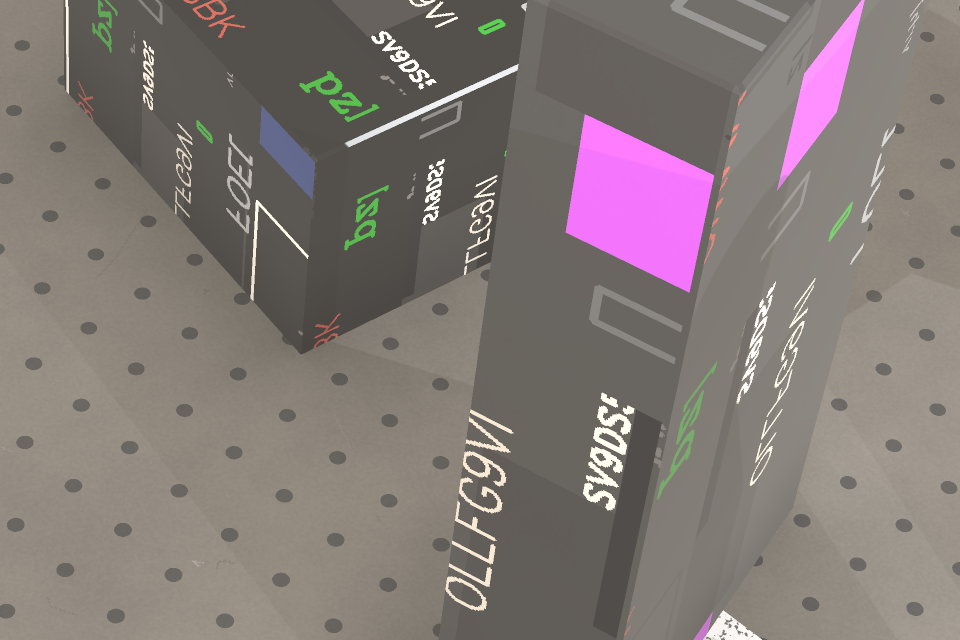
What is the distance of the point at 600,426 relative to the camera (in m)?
0.52

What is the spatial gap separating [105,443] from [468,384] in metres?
0.08

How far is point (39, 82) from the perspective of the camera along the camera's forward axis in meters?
0.72

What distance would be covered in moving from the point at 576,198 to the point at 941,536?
0.20 m

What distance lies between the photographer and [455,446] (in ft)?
2.15

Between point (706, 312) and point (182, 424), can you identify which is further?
point (182, 424)

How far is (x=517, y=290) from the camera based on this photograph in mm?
508

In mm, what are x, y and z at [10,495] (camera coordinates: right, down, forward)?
(-97, 36, 636)

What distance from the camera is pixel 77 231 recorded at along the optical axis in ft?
2.25

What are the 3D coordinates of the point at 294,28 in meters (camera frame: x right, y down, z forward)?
(-0.039, -0.061, 0.648)

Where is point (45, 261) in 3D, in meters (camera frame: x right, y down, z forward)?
(-0.096, -0.013, 0.680)

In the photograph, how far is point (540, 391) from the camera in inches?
20.53

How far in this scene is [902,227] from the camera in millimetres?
711

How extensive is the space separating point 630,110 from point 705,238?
0.02m

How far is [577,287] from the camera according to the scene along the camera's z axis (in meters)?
0.50

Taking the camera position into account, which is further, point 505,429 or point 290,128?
point 290,128

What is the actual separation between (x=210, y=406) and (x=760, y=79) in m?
0.23

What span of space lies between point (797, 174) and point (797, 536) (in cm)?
15.4

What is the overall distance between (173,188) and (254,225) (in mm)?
35

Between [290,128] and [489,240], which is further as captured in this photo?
[489,240]

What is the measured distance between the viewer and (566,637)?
56.3 cm

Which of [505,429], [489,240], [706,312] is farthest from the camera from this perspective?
[489,240]

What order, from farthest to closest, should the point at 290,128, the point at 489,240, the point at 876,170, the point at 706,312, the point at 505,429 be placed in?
the point at 489,240, the point at 290,128, the point at 876,170, the point at 505,429, the point at 706,312
